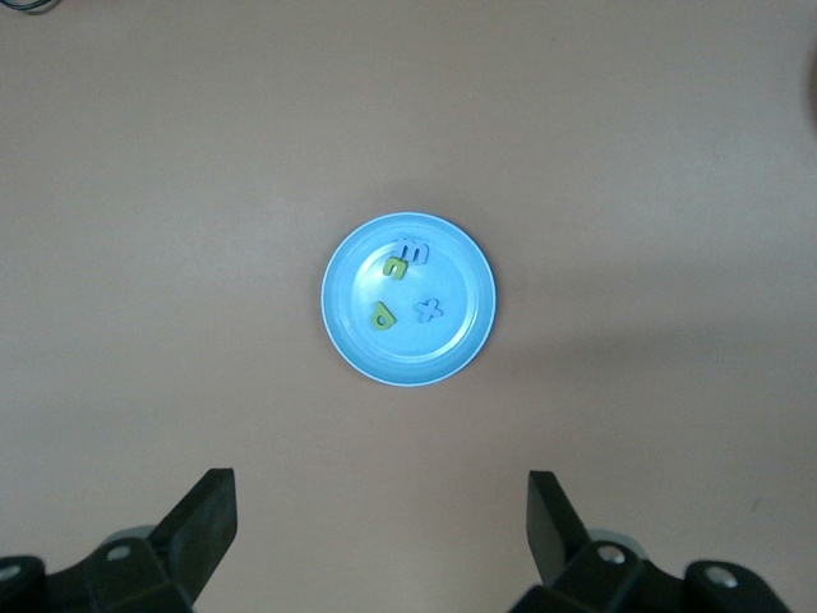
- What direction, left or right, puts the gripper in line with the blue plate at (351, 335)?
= left
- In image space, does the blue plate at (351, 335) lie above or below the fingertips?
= above
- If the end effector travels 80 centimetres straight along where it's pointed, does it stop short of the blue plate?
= no
